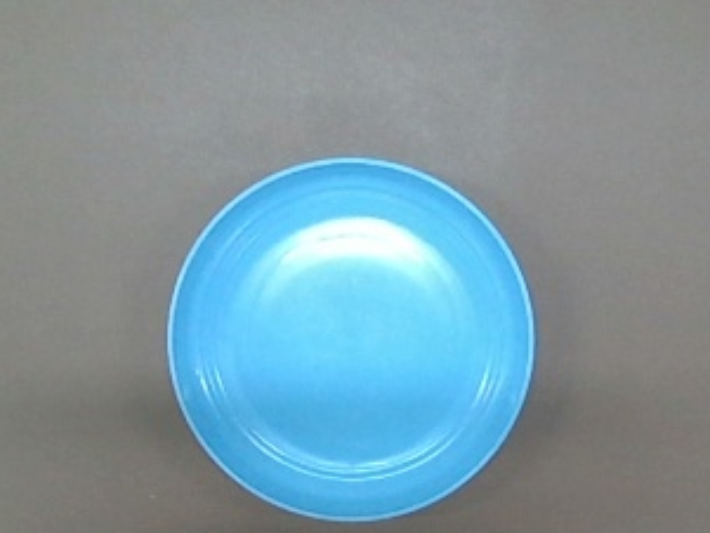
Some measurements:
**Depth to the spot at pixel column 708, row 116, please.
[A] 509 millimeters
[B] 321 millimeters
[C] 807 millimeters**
A

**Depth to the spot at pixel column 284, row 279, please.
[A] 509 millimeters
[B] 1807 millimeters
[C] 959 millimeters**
A

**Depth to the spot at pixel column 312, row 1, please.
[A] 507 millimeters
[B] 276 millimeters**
A

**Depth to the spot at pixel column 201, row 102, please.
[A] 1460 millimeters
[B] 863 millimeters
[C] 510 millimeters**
C

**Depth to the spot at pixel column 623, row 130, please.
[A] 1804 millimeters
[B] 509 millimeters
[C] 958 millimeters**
B

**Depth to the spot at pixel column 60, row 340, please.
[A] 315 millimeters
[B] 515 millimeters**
B

